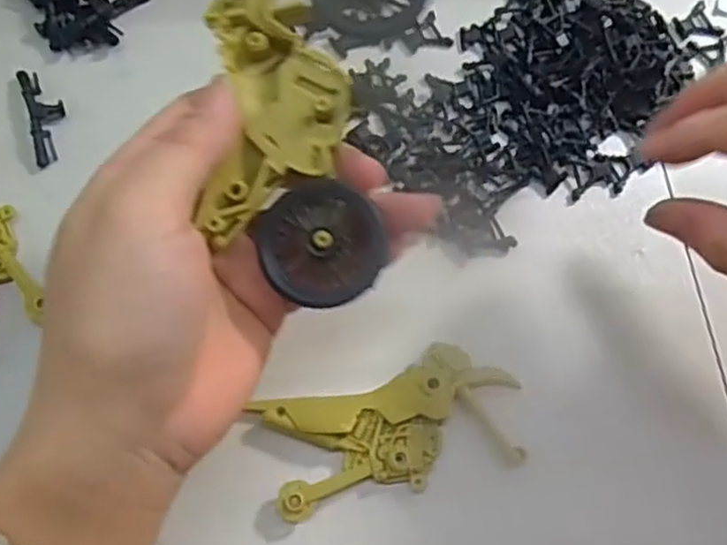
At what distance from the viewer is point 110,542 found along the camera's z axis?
7.32 inches

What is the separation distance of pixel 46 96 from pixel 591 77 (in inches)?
9.62

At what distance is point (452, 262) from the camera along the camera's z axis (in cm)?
29.6

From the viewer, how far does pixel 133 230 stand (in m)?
0.175

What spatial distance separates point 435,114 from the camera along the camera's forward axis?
31.7 centimetres

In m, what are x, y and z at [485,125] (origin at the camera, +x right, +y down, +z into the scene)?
(0.055, -0.066, 0.315)

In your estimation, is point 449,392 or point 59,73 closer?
point 449,392

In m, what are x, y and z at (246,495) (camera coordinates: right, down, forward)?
(-0.044, 0.084, 0.263)

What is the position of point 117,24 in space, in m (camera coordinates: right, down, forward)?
(-0.115, -0.116, 0.326)

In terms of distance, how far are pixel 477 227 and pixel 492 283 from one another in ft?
0.082

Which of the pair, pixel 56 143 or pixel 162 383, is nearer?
pixel 162 383

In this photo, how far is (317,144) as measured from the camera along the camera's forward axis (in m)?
0.213

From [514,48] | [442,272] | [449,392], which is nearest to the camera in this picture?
[449,392]

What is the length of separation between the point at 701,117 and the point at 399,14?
0.317 feet

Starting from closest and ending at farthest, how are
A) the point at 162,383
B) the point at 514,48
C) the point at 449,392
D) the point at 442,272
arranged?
the point at 162,383 < the point at 449,392 < the point at 442,272 < the point at 514,48

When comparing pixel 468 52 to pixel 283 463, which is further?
pixel 468 52

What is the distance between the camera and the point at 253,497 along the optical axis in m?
0.263

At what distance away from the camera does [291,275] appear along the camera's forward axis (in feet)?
0.677

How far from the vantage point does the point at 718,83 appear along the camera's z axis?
22.2 centimetres

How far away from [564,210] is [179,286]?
187 millimetres

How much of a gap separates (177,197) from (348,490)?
0.447 feet

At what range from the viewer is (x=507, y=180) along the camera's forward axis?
30.6cm

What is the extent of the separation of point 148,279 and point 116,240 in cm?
1.2
